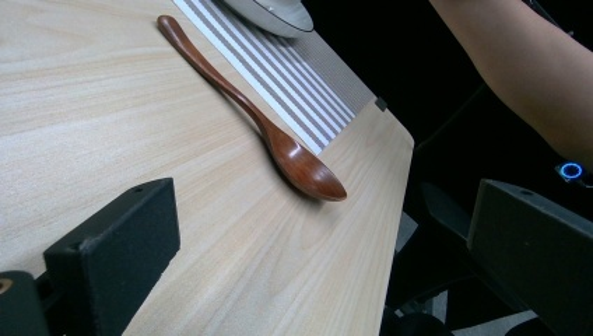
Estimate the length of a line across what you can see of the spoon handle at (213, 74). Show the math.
True size ≈ 11.4 cm
Edges: (159, 17), (267, 132)
Size in pixels = √((267 - 159)² + (132 - 17)²) = 158 px
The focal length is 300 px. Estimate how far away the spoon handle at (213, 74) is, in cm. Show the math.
Depth = focal length × true size / size in pixels = 300 × 11.4 / 158 = 21.6 cm
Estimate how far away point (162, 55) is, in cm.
20.3
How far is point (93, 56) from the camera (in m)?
0.163
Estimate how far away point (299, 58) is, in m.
0.377
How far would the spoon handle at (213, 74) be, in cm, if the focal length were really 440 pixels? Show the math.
Depth = focal length × true size / size in pixels = 440 × 11.4 / 158 = 31.7 cm
